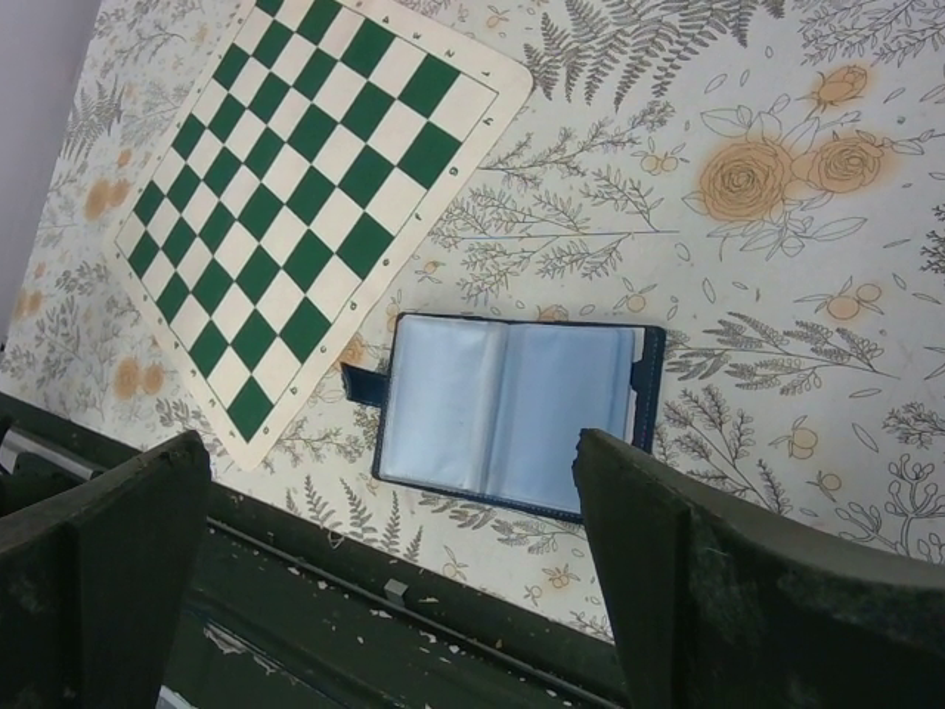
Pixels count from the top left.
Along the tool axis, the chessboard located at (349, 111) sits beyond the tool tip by 36.5 cm.
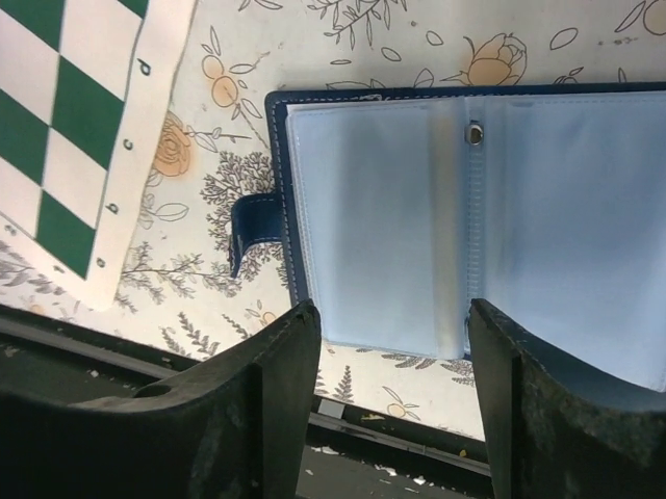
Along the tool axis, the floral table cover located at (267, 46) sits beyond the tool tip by 8.2 cm.
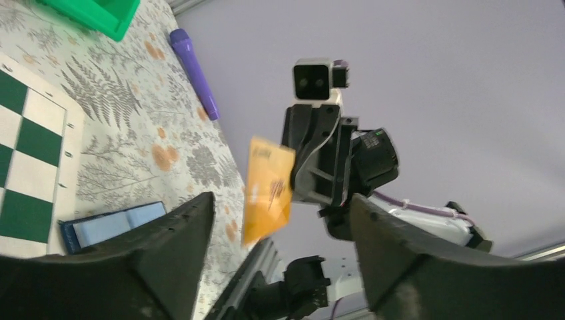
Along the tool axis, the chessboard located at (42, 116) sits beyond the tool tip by 12.6 cm.
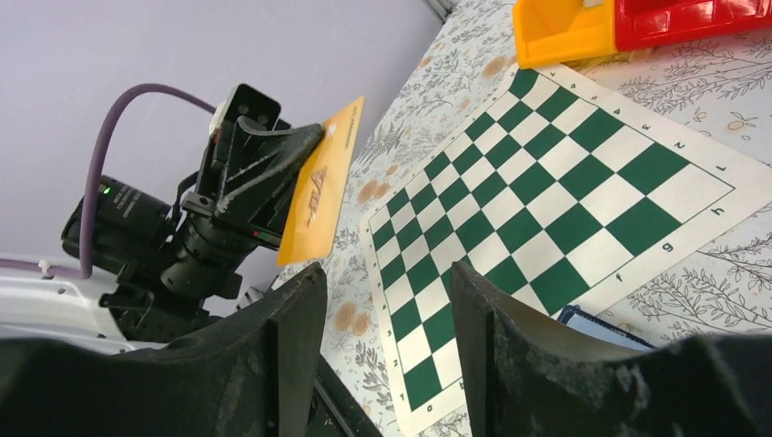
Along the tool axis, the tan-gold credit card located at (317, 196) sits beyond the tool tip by 5.4 cm.
